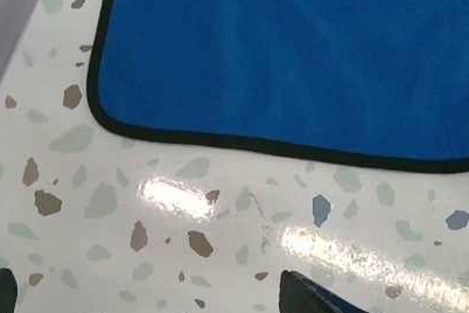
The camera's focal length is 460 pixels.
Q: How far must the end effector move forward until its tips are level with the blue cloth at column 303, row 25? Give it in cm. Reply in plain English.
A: 23.1 cm.
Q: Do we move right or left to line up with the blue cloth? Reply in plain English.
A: The blue cloth? right.
